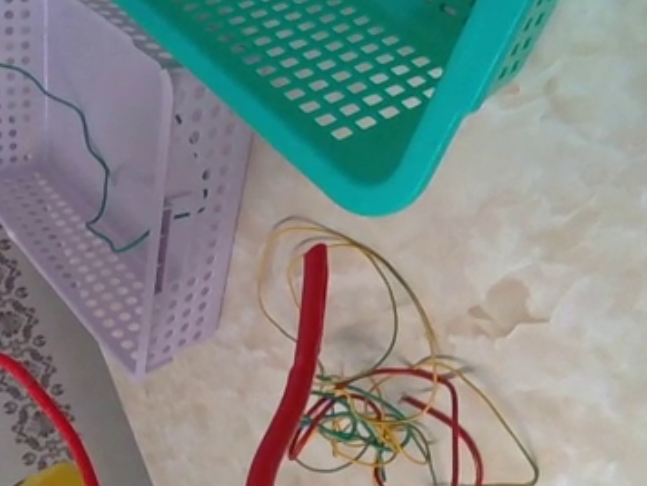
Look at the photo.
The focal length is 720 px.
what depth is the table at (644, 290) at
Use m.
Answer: approx. 0.321 meters
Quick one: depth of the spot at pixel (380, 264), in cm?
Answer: approx. 42.8 centimeters
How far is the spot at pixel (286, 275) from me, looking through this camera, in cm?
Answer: approx. 49.5 centimeters
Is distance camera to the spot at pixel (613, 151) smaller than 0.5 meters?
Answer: yep
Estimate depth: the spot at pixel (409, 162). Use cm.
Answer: approx. 25.9 centimeters
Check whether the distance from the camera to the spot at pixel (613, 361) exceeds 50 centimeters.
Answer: nope
